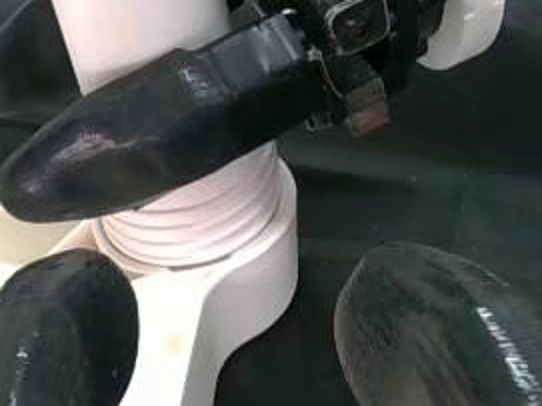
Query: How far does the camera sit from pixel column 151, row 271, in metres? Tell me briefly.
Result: Relative to the camera, pixel column 151, row 271 sits at a depth of 0.224m.
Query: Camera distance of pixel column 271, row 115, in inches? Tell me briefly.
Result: The estimated depth of pixel column 271, row 115 from the camera is 6.8in.
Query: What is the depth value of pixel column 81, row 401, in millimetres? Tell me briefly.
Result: From the viewpoint of this photo, pixel column 81, row 401 is 75mm away.
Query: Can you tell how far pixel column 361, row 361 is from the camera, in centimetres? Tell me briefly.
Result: The z-distance from the camera to pixel column 361, row 361 is 9.7cm.
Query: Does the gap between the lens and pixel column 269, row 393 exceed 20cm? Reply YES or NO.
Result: YES
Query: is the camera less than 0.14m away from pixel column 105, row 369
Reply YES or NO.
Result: YES
